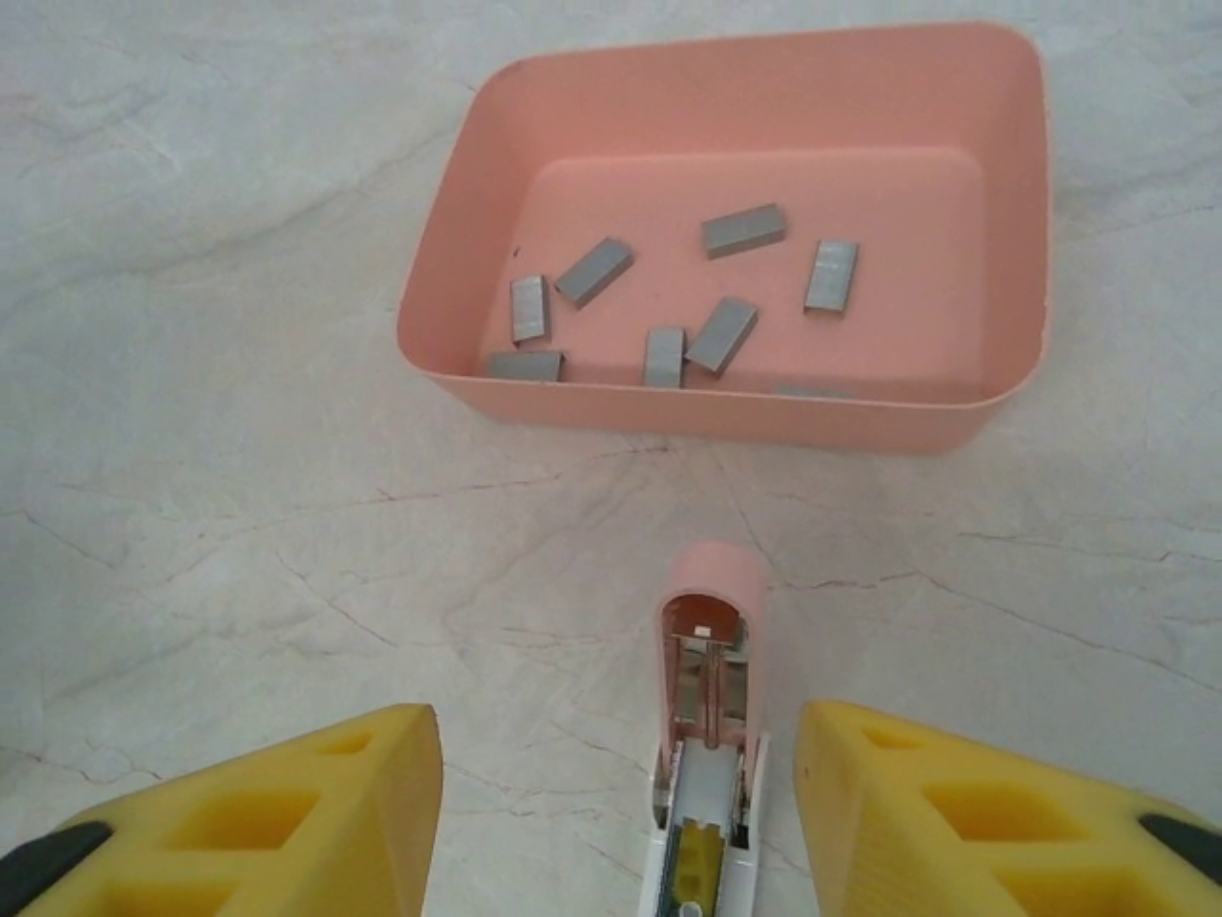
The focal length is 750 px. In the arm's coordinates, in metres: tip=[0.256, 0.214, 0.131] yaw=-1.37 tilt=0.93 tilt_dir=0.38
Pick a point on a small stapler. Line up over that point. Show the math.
Small stapler: at (711, 660)
Going straight down, the gripper lands at: (710, 782)
Error right in the image ≈ 0.006 m
Error up in the image ≈ 0.022 m
Image right, in the arm's axes = (cos(yaw), sin(yaw)) = (cos(-1.37), sin(-1.37)) = (0.199, -0.980)
Image up, in the arm's axes = (-sin(yaw), cos(yaw)) = (0.980, 0.199)
Move = error right × image right + error up × image up = 0.006 × (0.199, -0.980) + 0.022 × (0.980, 0.199) = (0.023, -0.002) m
Target = tip + move = (0.256, 0.214) + (0.023, -0.002) = (0.279, 0.212) m
Distance to move = √(0.023² + (-0.002)²) = 0.023 m
Lined up before moving (within 0.02 m)? 0.023 ≥ 0.02, so no
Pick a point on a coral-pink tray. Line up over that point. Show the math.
Coral-pink tray: at (726, 411)
Going straight down, the gripper lands at: (710, 782)
Error right in the image ≈ 0.012 m
Error up in the image ≈ 0.094 m
Image right, in the arm's axes = (cos(yaw), sin(yaw)) = (cos(-1.37), sin(-1.37)) = (0.199, -0.980)
Image up, in the arm's axes = (-sin(yaw), cos(yaw)) = (0.980, 0.199)
Move = error right × image right + error up × image up = 0.012 × (0.199, -0.980) + 0.094 × (0.980, 0.199) = (0.095, 0.007) m
Target = tip + move = (0.256, 0.214) + (0.095, 0.007) = (0.351, 0.221) m
Distance to move = √(0.095² + 0.007²) = 0.095 m
Lined up before moving (within 0.02 m)? 0.095 ≥ 0.02, so no
